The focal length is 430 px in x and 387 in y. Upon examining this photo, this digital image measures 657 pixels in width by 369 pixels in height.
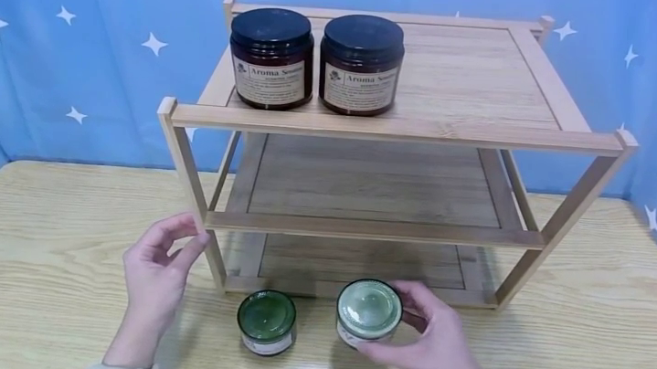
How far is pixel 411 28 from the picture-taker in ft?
1.421

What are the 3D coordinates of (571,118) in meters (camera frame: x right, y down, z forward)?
(0.190, -0.057, 0.336)

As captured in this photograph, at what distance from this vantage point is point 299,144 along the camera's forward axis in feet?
1.662

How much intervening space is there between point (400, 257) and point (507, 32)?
325 mm

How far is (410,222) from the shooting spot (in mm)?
435

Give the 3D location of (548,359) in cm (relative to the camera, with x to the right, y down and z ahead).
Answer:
(24.7, 21.7, 48.4)

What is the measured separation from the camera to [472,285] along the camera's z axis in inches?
21.19

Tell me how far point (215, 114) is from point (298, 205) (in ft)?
0.527

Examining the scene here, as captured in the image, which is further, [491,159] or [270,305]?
[491,159]

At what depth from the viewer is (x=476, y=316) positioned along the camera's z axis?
1.694 feet

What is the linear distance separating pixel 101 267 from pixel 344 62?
17.53 inches

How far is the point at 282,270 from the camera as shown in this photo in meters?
0.541

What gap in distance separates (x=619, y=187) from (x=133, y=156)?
75.5cm

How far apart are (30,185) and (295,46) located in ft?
1.821

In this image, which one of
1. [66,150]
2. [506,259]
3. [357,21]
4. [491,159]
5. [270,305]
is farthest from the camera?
[66,150]

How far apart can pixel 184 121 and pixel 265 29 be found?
0.093 metres

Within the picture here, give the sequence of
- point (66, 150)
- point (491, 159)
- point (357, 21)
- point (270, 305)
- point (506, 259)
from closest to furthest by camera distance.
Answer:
point (357, 21) → point (270, 305) → point (491, 159) → point (506, 259) → point (66, 150)

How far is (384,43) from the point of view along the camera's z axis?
0.295m

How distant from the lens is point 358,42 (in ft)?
0.967

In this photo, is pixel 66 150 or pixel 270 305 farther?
pixel 66 150

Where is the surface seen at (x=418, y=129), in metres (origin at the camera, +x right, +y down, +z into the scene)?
(0.066, -0.045, 0.316)

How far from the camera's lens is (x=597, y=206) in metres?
0.662

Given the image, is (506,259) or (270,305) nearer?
(270,305)
